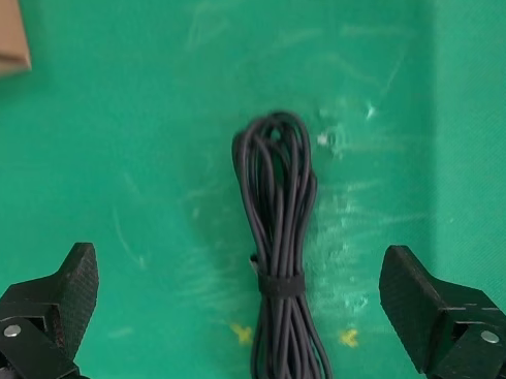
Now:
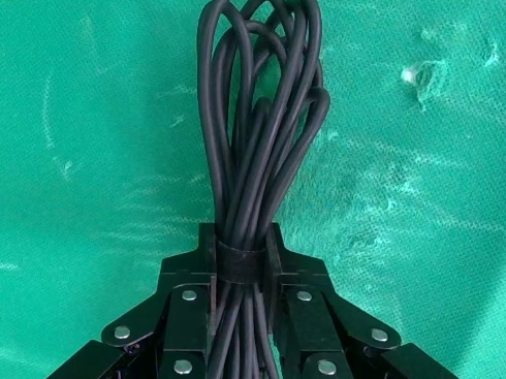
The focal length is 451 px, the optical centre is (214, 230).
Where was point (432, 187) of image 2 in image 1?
[366, 202]
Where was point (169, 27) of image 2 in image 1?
[171, 162]
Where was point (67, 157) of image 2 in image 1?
[139, 254]
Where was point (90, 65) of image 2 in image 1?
[135, 198]
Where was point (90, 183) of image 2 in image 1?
[157, 265]
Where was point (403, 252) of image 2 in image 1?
[365, 249]
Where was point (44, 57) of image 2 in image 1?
[109, 202]
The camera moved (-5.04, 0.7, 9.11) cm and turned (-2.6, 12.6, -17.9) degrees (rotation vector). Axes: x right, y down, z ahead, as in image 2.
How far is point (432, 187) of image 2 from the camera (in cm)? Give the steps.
In image 1: (366, 202)
Lens distortion: small
Without the rotation = (366, 202) rotated by (2.6, -12.6, 17.9) degrees = (267, 214)
Shift in x = 267 − 432 = -165 px
Pixels from centre = 267 − 214 = 53 px
Depth = (focal length × move right − pixels from centre × move ahead) / shift = (451 × (-5.04) − 53 × 9.11) / (-165) = (-2273.04 − 482.83) / (-165) = -2755.87 / (-165) = 16.7 cm
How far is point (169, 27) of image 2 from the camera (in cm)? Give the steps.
In image 1: (171, 162)
Lens distortion: small
Without the rotation = (171, 162) rotated by (2.6, -12.6, 17.9) degrees = (96, 112)
Shift in y = 112 − 27 = 85 px
Pixels from centre = 112 − 230 = -118 px
Depth = (focal length × move down − pixels from centre × move ahead) / shift = (451 × 0.7 − (-118) × 9.11) / 85 = (315.7 − (-1074.98)) / 85 = 1390.68 / 85 = 16.4 cm
